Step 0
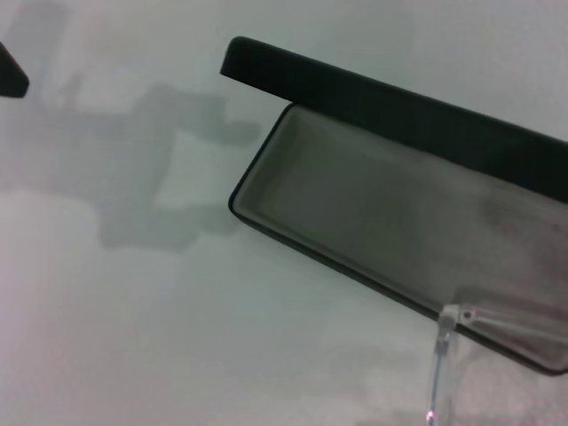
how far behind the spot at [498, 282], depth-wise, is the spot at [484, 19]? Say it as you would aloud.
five centimetres
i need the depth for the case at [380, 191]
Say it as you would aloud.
twenty-four centimetres
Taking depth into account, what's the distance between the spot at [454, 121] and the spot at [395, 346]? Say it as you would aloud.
ten centimetres
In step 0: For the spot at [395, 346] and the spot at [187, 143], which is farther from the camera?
the spot at [187, 143]
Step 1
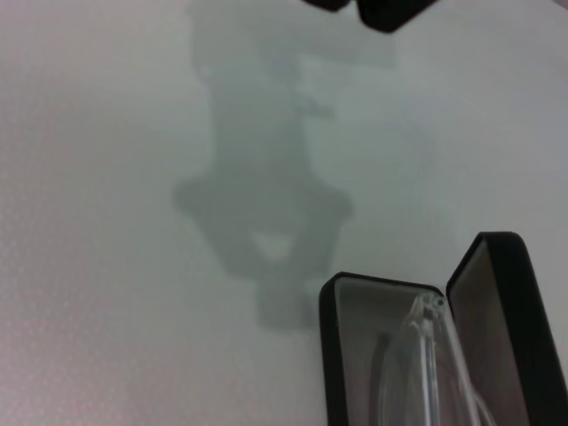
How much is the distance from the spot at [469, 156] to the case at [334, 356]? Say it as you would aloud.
nineteen centimetres
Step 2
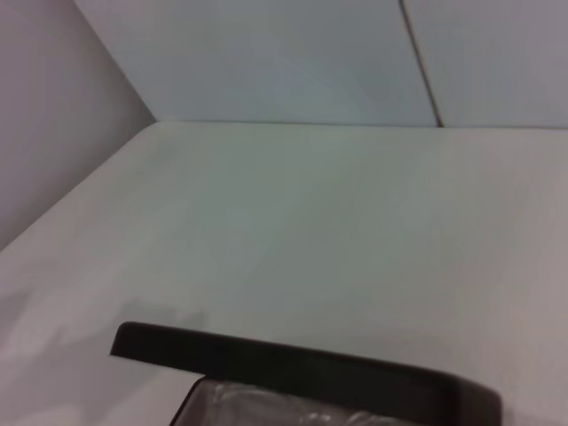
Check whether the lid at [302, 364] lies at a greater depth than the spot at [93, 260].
no
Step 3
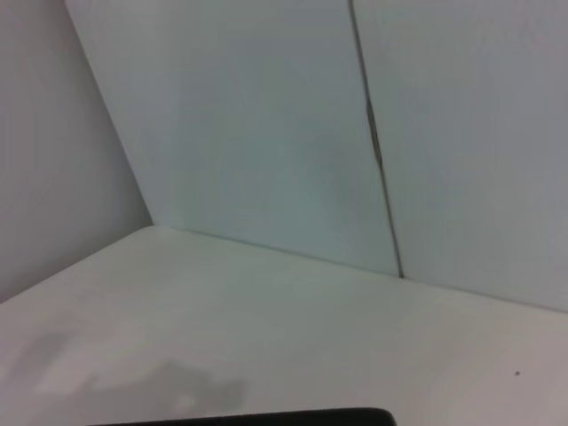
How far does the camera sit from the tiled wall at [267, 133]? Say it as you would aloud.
forty-nine centimetres
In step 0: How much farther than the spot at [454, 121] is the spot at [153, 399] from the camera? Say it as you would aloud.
seven centimetres
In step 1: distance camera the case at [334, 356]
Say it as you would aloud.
twenty-three centimetres
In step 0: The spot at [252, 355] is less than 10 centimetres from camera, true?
no
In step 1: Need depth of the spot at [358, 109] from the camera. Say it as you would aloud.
thirty-three centimetres
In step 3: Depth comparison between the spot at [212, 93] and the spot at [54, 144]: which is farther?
the spot at [54, 144]
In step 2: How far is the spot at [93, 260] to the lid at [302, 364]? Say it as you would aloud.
thirty-five centimetres
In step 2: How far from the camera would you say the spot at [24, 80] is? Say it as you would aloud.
fifty-six centimetres
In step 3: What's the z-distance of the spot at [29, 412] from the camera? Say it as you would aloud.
forty-two centimetres
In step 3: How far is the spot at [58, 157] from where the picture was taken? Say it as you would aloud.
sixty-four centimetres
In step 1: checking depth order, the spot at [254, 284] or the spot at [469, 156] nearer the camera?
the spot at [254, 284]
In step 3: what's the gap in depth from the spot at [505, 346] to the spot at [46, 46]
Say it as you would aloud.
twenty-four centimetres
